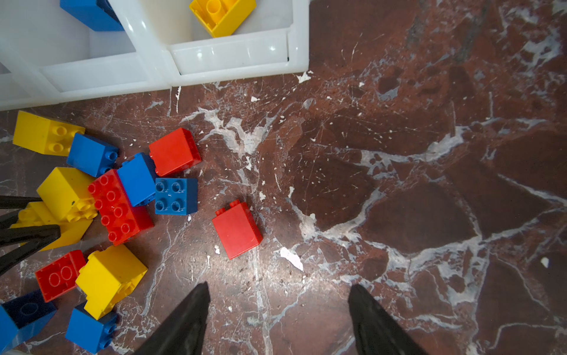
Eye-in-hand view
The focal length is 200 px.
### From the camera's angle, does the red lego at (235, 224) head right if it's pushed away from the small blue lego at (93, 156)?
Yes

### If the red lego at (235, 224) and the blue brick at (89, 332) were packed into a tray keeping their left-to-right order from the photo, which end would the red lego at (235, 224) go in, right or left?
Right

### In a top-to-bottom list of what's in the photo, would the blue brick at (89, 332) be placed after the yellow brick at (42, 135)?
Yes

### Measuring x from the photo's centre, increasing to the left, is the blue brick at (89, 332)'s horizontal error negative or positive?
Positive

